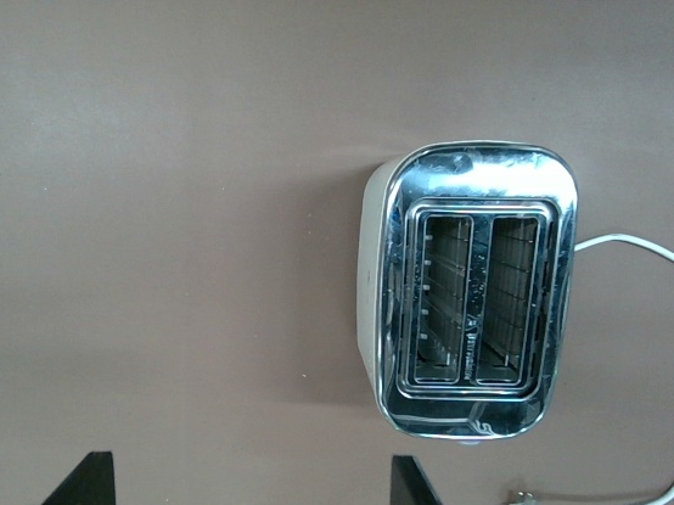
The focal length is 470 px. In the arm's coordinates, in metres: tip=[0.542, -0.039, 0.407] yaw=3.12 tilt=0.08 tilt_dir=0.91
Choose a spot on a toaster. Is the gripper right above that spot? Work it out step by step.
Toaster: at (470, 222)
Going straight down, the gripper lands at: (292, 281)
Error right in the image ~ 0.146 m
Error up in the image ~ 0.075 m
Image right, in the arm's axes = (cos(yaw), sin(yaw)) = (cos(3.12), sin(3.12)) = (-1.000, 0.022)
Image up, in the arm's axes = (-sin(yaw), cos(yaw)) = (-0.022, -1.000)
Move = error right * image right + error up * image up = 0.146 * (-1.000, 0.022) + 0.075 * (-0.022, -1.000) = (-0.148, -0.072) m
Goal = tip + move = (0.542, -0.039) + (-0.148, -0.072) = (0.394, -0.111) m
Length of the move = sqrt((-0.148)**2 + (-0.072)**2) = 0.165 m
Lined up (within 0.02 m)? 0.165 >= 0.02, so no
